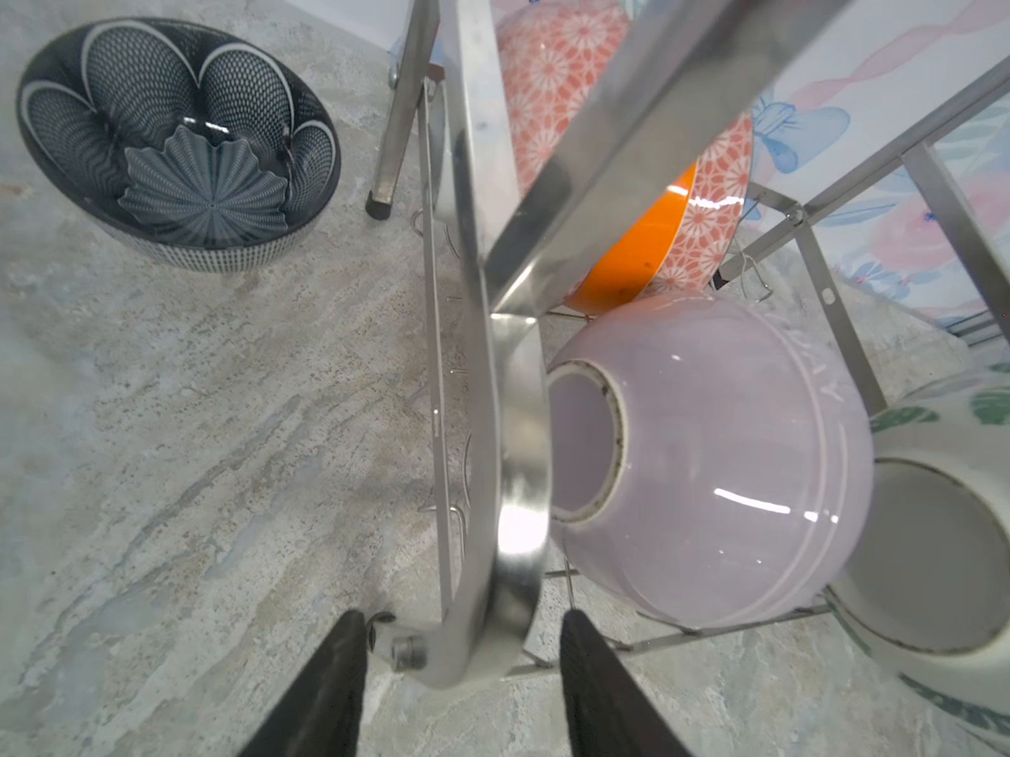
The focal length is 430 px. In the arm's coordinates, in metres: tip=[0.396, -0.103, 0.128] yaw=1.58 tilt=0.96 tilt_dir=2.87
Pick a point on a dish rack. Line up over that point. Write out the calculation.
Dish rack: pixel (511, 459)
Spot straight below the gripper: (465, 633)
Error right in the picture ≈ -0.004 m
Error up in the picture ≈ 0.027 m
Picture right, in the arm's axes = (cos(yaw), sin(yaw)) = (cos(1.58), sin(1.58)) = (-0.009, 1.000)
Picture up, in the arm's axes = (-sin(yaw), cos(yaw)) = (-1.000, -0.009)
Move = error right × picture right + error up × picture up = -0.004 × (-0.009, 1.000) + 0.027 × (-1.000, -0.009) = (-0.027, -0.004) m
Goal = tip + move = (0.396, -0.103) + (-0.027, -0.004) = (0.369, -0.107) m
Length of the move = √((-0.027)² + (-0.004)²) = 0.027 m
Lined up to begin with (within 0.02 m)? 0.027 ≥ 0.02, so no
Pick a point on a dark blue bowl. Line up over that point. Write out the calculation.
Dark blue bowl: pixel (180, 144)
Spot straight below the gripper: (465, 633)
Error right in the picture ≈ -0.118 m
Error up in the picture ≈ 0.203 m
Picture right, in the arm's axes = (cos(yaw), sin(yaw)) = (cos(1.58), sin(1.58)) = (-0.009, 1.000)
Picture up, in the arm's axes = (-sin(yaw), cos(yaw)) = (-1.000, -0.009)
Move = error right × picture right + error up × picture up = -0.118 × (-0.009, 1.000) + 0.203 × (-1.000, -0.009) = (-0.202, -0.120) m
Goal = tip + move = (0.396, -0.103) + (-0.202, -0.120) = (0.194, -0.223) m
Length of the move = √((-0.202)² + (-0.120)²) = 0.235 m
Lined up to begin with (within 0.02 m)? 0.235 ≥ 0.02, so no
